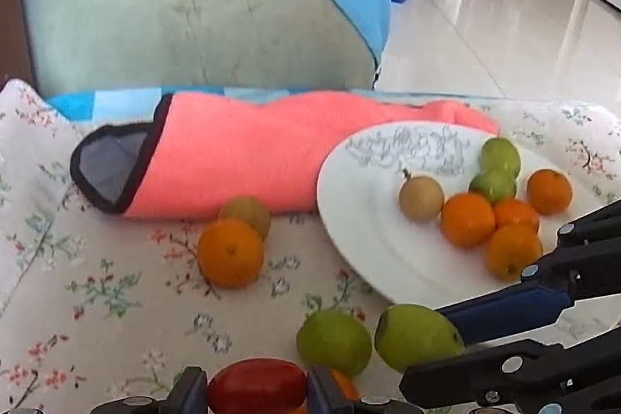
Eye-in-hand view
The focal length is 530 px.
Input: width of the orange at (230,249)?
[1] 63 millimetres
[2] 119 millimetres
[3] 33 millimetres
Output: 3
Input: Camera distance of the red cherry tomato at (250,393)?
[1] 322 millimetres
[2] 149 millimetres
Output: 2
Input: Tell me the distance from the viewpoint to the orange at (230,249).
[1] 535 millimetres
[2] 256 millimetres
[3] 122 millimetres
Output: 2
